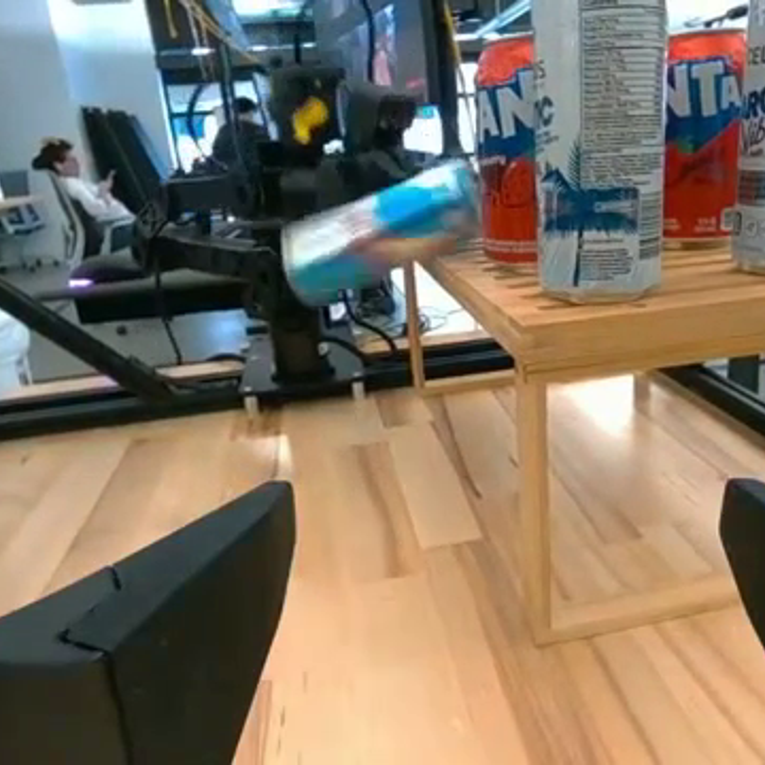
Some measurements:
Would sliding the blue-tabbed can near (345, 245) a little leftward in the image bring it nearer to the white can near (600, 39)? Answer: no
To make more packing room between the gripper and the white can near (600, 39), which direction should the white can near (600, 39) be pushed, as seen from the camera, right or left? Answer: right
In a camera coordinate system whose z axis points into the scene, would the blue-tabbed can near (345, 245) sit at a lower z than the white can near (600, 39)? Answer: no
